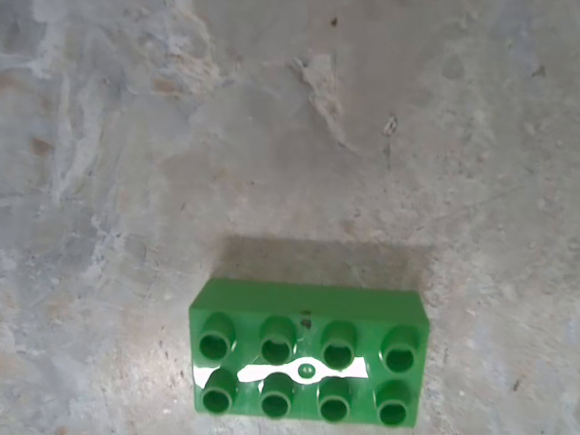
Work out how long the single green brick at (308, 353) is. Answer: Roughly 2.5 inches.
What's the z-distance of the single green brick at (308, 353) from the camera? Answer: Roughly 4.5 inches.
